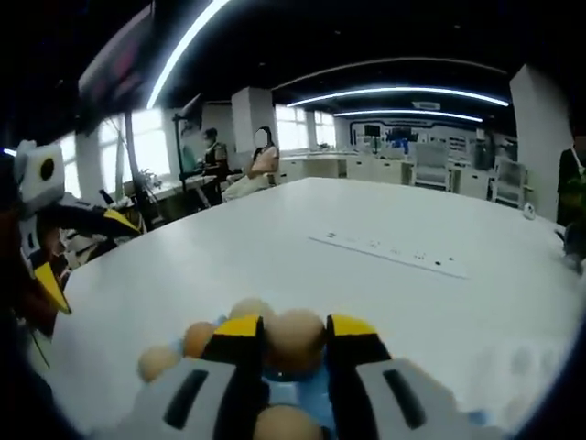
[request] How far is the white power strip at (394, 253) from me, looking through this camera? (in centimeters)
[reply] 26.9 cm
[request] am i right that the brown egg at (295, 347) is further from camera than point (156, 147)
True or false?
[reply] false
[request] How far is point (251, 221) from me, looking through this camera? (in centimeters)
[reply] 46.2 cm
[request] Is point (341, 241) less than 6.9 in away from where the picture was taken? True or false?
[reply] false
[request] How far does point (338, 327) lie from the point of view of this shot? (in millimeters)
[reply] 85 mm
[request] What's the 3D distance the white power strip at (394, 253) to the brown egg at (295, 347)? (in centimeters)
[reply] 24.0 cm
